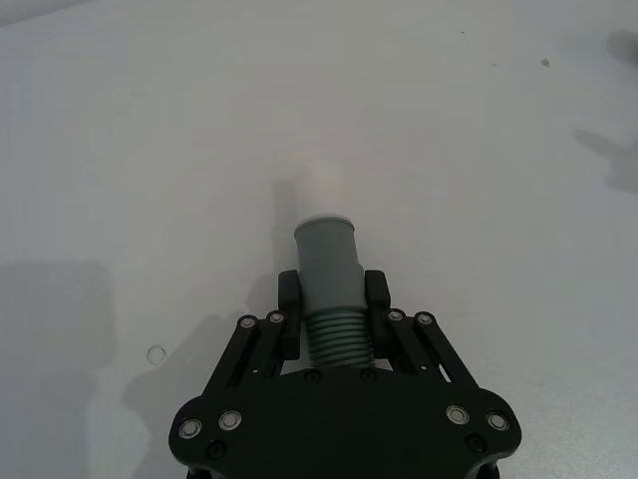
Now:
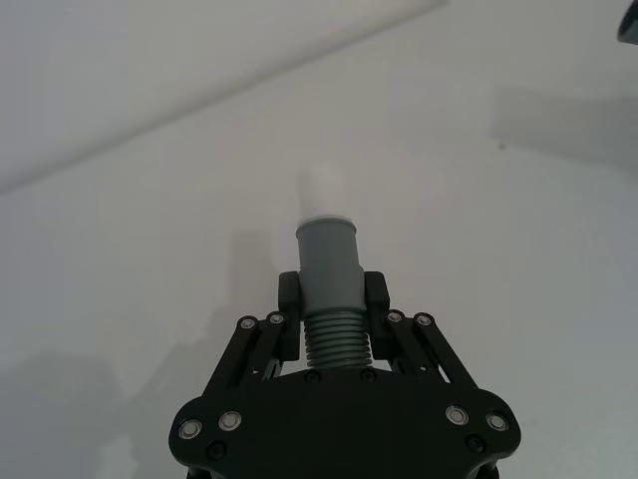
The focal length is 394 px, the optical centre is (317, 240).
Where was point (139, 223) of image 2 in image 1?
[96, 94]
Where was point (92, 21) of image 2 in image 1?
out of view
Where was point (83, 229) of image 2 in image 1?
[23, 92]
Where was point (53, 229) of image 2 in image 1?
out of view
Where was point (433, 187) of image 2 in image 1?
[463, 91]
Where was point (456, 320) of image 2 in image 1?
[472, 251]
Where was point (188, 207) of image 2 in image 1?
[160, 82]
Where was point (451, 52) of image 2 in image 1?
out of view
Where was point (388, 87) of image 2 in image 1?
out of view
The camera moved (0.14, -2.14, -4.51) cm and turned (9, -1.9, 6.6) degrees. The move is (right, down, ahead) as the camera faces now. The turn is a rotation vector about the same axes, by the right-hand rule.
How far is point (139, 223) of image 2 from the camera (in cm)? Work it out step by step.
Match in image 1: (96, 94)
Lens distortion: small
Without the rotation = (96, 94) rotated by (-9, 1.9, -6.6) degrees = (110, 187)
Parallax in y = 187 - 223 = -36 px
Pixels from centre = 187 - 240 = -53 px
Depth = (focal length × move down - pixels from centre × move ahead) / parallax = (394 × (-2.14) - (-53) × (-4.51)) / (-36) = (-843.16 - 239.03) / (-36) = -1082.19 / (-36) = 30.1 cm
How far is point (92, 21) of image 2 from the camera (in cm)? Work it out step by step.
Match in image 1: out of view, so can't triangulate
Depth ≈ 28.3 cm
